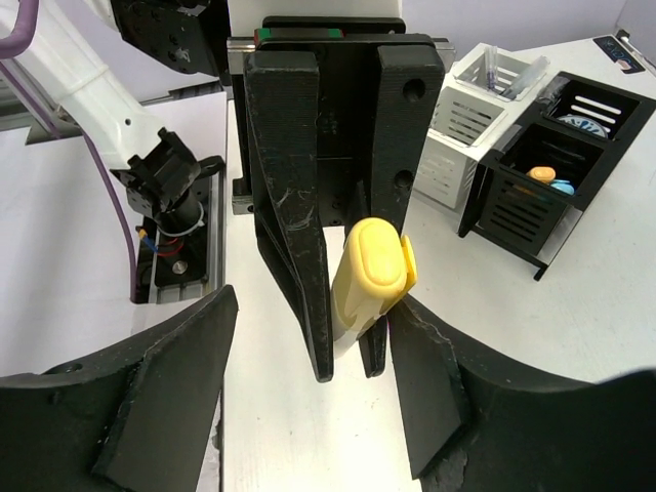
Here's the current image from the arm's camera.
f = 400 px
**What's the depth to the surface at (464, 330)?
a: 65 inches
b: 34 inches
c: 18 inches
d: 125 inches**
c

**What's the depth to the surface at (301, 421)?
a: 35 inches
b: 16 inches
c: 7 inches
d: 3 inches**
b

**What's the depth to the surface at (298, 48)?
a: 2 inches
b: 5 inches
c: 7 inches
d: 3 inches**
b

